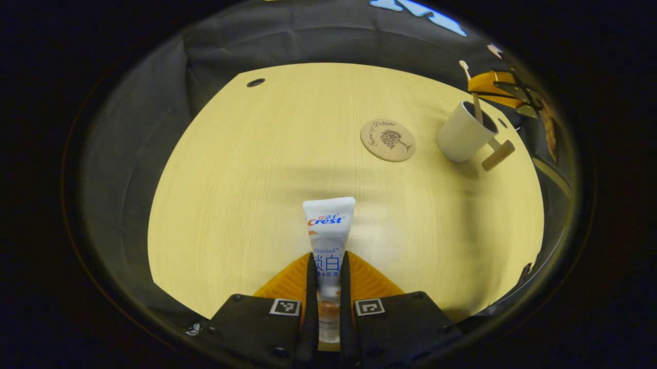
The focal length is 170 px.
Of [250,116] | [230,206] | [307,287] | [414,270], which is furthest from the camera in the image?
[250,116]

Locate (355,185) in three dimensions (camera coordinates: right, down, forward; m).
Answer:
(0.036, -0.001, 0.207)

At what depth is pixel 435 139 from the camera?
24.0cm

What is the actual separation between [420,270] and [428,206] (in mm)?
100

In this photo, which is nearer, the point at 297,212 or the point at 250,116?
the point at 297,212

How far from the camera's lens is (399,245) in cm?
17.3

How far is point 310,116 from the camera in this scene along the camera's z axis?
0.264 m

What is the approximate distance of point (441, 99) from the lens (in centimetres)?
30.2

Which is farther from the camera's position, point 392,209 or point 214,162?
point 214,162

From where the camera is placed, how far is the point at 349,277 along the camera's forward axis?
0.311 feet

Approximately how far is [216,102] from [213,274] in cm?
48.2

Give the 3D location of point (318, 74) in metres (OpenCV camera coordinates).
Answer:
(-0.027, -0.350, 0.345)

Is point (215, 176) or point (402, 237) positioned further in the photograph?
point (215, 176)

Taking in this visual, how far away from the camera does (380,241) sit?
17.7cm

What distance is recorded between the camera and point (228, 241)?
0.177 metres

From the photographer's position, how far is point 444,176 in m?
0.210

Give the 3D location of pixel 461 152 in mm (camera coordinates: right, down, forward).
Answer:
(216, -62, 191)

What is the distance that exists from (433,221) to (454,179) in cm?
9.5

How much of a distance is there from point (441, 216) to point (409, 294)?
171 millimetres

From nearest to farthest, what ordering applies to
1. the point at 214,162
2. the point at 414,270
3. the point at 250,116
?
1. the point at 414,270
2. the point at 214,162
3. the point at 250,116

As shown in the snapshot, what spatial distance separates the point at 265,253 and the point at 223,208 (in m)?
0.098

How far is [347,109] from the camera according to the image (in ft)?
0.885

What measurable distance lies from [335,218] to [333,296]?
0.073 meters
